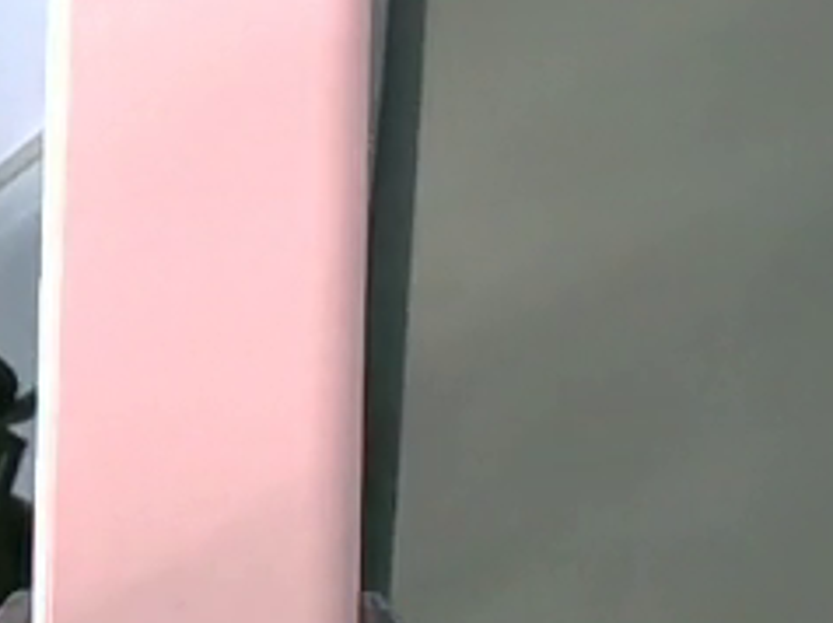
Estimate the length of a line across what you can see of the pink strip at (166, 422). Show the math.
Real size ≈ 2.6 cm
Edge pixels: (44, 420), (359, 426)
Size in pixels = √((359 − 44)² + (426 − 420)²) = 315 px
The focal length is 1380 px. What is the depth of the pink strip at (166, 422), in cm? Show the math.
Depth = focal length × real size ÷ size in pixels = 1380 × 2.6 ÷ 315 = 11.4 cm
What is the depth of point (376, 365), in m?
0.38
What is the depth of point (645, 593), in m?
0.27
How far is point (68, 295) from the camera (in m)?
0.11
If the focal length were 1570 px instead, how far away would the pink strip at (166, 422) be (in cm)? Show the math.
Depth = focal length × real size ÷ size in pixels = 1570 × 2.6 ÷ 315 = 13.0 cm
